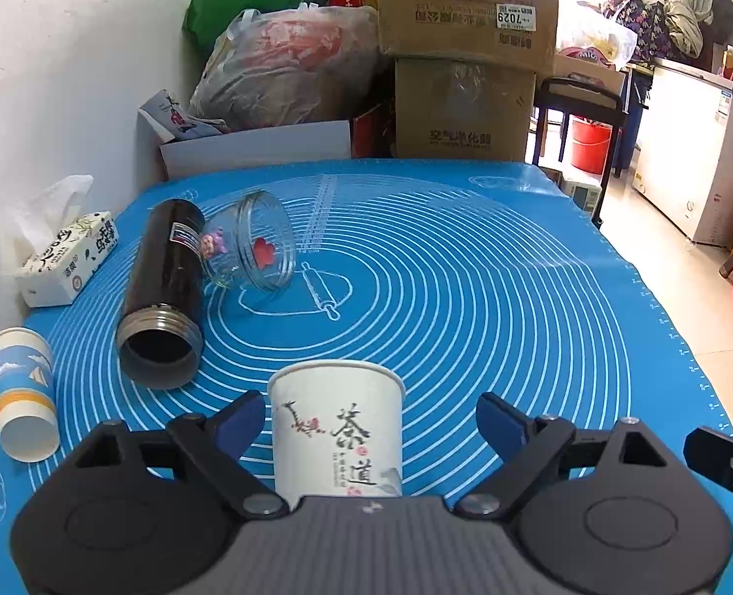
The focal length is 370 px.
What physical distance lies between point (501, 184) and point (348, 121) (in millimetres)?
249

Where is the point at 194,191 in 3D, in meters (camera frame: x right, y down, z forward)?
(-0.266, -0.165, 0.515)

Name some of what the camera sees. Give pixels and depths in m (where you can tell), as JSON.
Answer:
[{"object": "tissue pack", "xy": [67, 257], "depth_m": 0.300}, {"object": "blue-and-white paper cup", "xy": [22, 393]}, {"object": "black flask", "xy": [166, 287], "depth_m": 0.224}, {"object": "white paper cup", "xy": [337, 430], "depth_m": 0.134}, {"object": "glass jar", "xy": [253, 247]}, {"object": "blue mat", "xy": [471, 306], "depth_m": 0.279}]

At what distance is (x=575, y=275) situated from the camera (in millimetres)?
305

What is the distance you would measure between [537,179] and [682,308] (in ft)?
3.06

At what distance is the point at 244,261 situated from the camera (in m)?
0.26

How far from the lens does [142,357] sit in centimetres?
21.7

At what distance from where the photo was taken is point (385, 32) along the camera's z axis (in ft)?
1.38

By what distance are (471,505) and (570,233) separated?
1.279ft

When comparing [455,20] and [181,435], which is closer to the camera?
[181,435]

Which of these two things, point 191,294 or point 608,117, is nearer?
point 191,294

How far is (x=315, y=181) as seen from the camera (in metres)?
0.50

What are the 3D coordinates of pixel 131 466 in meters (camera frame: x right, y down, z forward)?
(-0.053, 0.037, 0.064)

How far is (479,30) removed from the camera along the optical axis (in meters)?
0.40

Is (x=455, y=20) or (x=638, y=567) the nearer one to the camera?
(x=638, y=567)

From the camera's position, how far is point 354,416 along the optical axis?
5.45 inches

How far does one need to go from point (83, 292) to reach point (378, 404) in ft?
1.23

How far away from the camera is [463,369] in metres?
0.23
